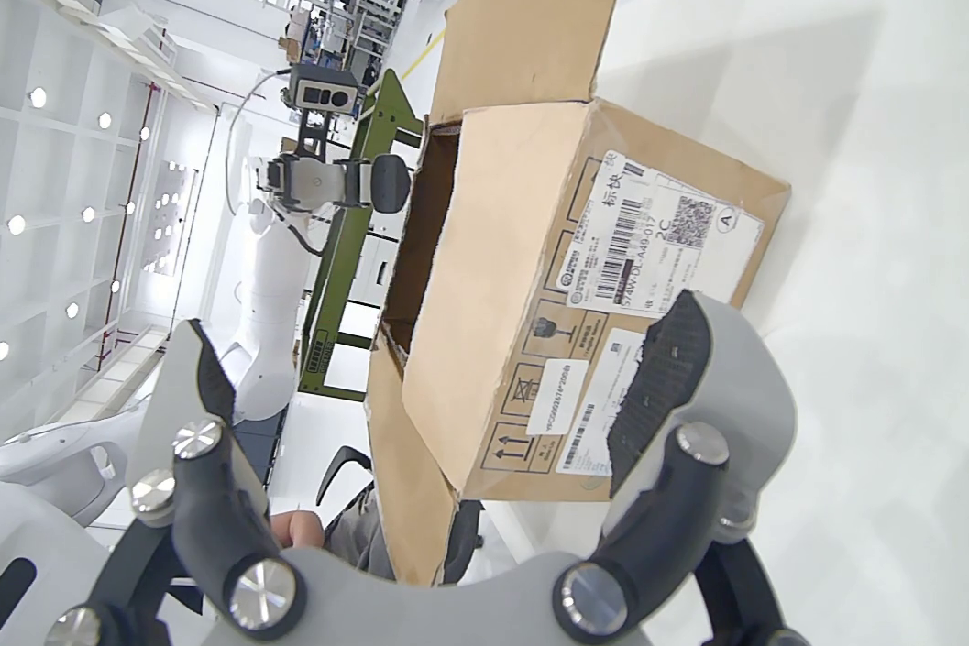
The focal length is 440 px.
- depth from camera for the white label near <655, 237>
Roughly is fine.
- 9in.
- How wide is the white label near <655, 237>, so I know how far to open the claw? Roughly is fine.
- 3in.
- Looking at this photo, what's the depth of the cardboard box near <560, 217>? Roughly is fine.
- 9in.
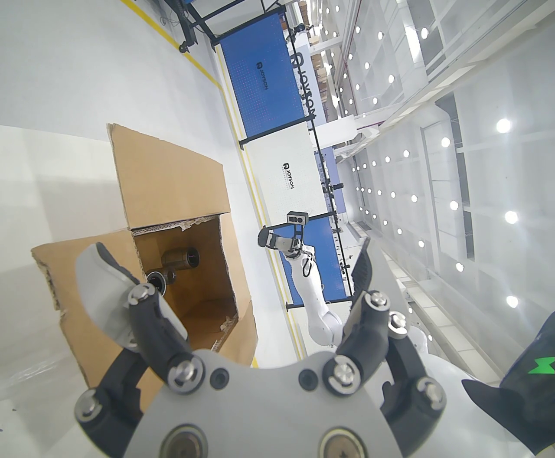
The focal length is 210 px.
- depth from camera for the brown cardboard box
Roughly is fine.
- 12in.
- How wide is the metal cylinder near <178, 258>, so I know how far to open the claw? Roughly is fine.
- 2in.
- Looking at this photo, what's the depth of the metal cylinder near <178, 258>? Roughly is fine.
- 18in.
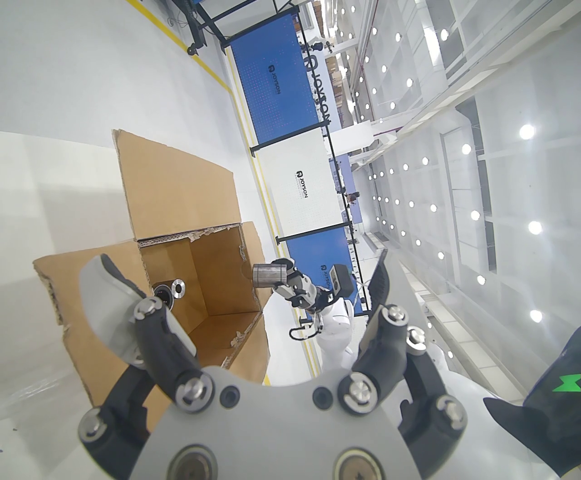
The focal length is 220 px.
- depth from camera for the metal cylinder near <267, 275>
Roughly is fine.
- 18in.
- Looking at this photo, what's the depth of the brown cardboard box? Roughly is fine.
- 14in.
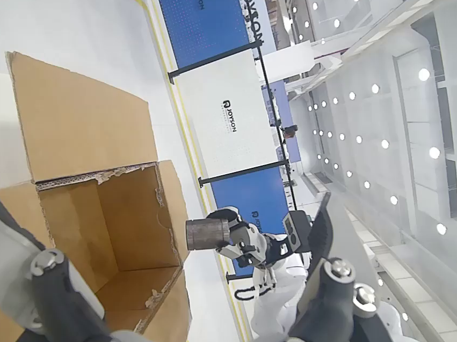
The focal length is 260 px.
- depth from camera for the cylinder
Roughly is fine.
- 16in.
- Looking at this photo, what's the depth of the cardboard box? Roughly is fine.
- 22in.
